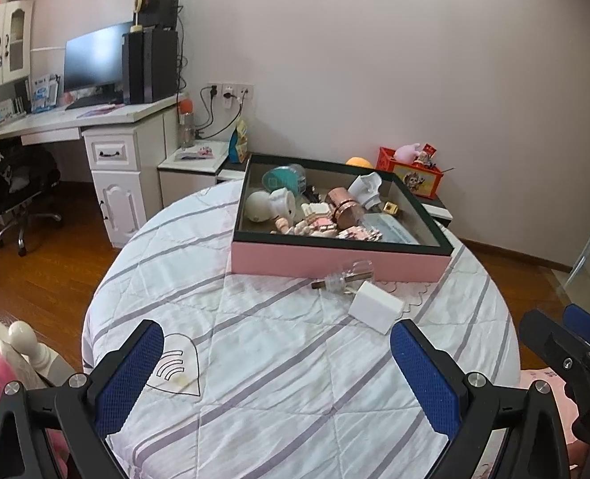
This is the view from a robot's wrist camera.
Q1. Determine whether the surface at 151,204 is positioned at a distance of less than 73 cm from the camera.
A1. Nope.

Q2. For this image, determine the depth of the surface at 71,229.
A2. 128.5 cm.

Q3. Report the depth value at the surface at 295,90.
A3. 126.9 cm.

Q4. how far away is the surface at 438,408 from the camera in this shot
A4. 6.6 cm.

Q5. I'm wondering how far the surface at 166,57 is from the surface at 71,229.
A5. 116.9 cm.

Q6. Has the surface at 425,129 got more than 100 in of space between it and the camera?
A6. Nope.

